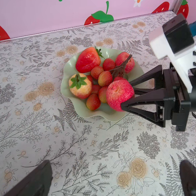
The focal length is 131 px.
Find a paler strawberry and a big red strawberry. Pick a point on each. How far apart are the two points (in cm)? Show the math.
Paler strawberry: pixel (80, 89), depth ≈ 30.4 cm
Big red strawberry: pixel (86, 59), depth ≈ 35.4 cm
Difference in the image plane ≈ 7.5 cm
Depth difference = 35.4 - 30.4 = 5.0 cm
Straight-line distance = sqrt(difference in the image plane^2 + depth difference^2) = sqrt(7.5^2 + 5.0^2) = 9.0 cm
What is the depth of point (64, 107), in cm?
35.6
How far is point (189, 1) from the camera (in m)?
0.692
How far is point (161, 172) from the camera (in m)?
0.302
